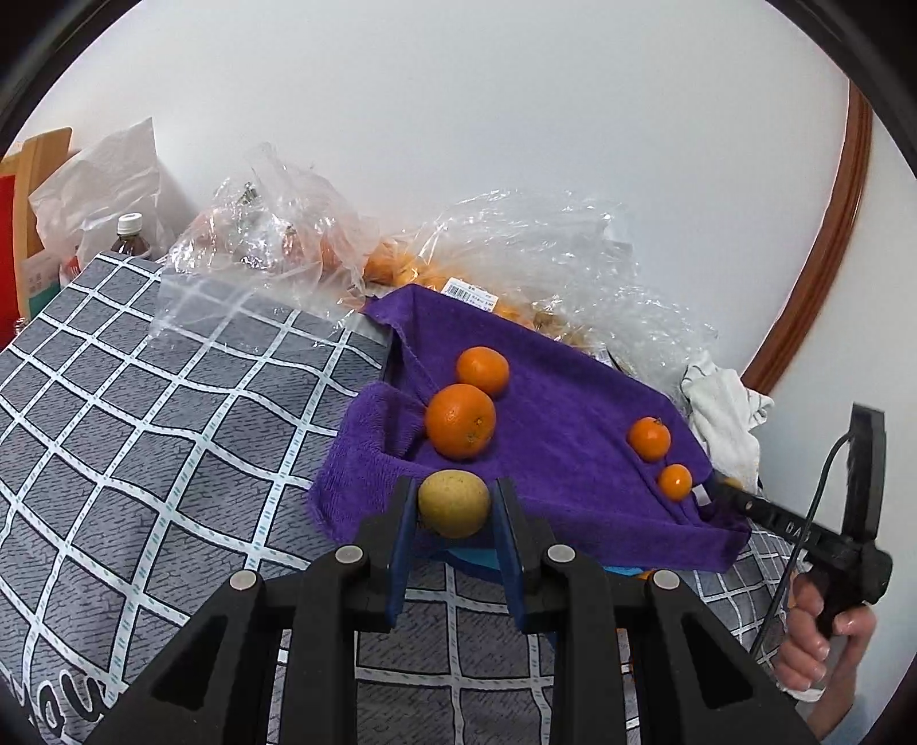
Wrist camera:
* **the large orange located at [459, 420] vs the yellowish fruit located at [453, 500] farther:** The large orange
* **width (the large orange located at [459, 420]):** 4cm
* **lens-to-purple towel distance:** 30cm
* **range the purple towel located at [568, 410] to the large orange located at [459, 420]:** 16cm
